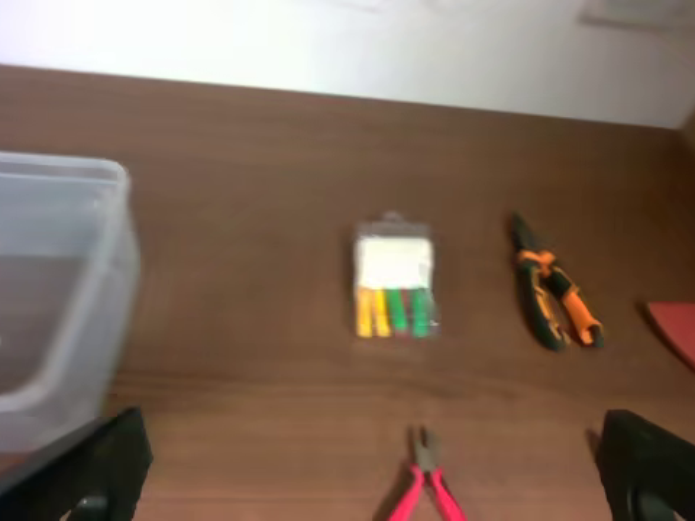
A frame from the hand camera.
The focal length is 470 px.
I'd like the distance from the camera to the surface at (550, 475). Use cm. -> 32.8 centimeters
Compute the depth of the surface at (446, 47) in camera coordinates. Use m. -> 0.584 meters
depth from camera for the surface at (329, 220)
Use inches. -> 18.6 inches
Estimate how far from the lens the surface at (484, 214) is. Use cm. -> 50.4 centimeters
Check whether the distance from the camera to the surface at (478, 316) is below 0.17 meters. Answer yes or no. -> no
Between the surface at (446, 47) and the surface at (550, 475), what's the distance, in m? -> 0.495 meters
